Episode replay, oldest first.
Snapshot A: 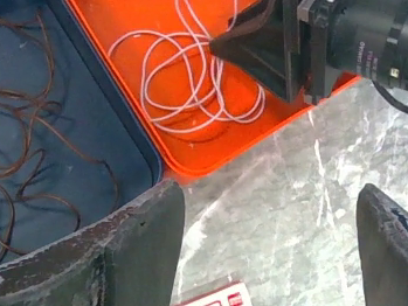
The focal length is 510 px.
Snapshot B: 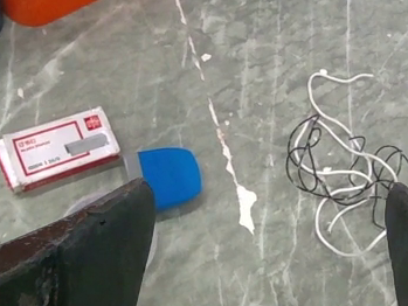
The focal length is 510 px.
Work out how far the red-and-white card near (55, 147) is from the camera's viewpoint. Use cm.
Approximately 36 cm.

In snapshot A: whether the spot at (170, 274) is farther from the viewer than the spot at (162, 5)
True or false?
false

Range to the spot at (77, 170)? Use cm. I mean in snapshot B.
37 cm from the camera.

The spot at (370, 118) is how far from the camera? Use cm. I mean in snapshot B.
About 46 cm.

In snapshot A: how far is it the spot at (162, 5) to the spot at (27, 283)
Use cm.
Looks like 35 cm.

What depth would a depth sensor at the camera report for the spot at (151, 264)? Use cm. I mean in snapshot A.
I'd say 12 cm.

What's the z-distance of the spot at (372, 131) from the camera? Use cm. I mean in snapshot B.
Its depth is about 45 cm.

